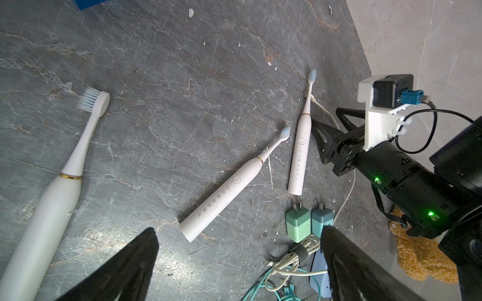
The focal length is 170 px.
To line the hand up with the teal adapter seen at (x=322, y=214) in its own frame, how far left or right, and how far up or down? right: 164 mm and down: 183 mm
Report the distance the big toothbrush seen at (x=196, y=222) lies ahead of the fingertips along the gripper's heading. 78 mm
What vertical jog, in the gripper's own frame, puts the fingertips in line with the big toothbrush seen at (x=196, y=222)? down: 81 mm
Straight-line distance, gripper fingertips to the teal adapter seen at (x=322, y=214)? 303 mm
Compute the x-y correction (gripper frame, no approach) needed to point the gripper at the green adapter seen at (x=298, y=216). right: 102 mm and down: 151 mm
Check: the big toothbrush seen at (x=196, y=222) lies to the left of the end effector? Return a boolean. true
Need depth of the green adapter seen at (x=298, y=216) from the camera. 294 mm
